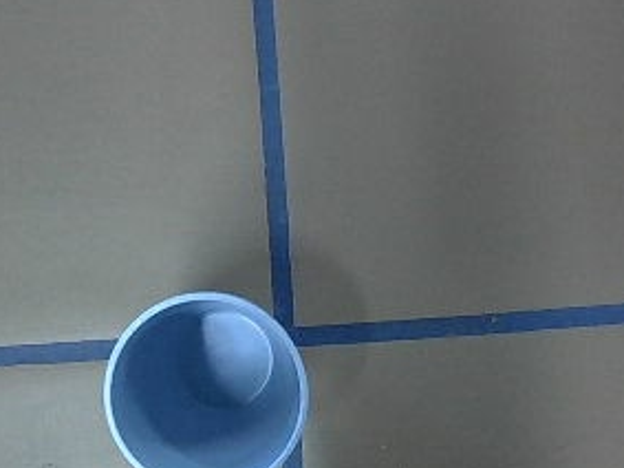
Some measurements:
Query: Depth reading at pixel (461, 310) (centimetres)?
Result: 50.0
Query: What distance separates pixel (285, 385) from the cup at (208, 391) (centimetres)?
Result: 4.5
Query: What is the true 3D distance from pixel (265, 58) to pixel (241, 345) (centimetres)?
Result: 14.0
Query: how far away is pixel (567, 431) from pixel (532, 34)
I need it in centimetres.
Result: 19.3
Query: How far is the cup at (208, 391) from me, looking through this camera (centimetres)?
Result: 49.6
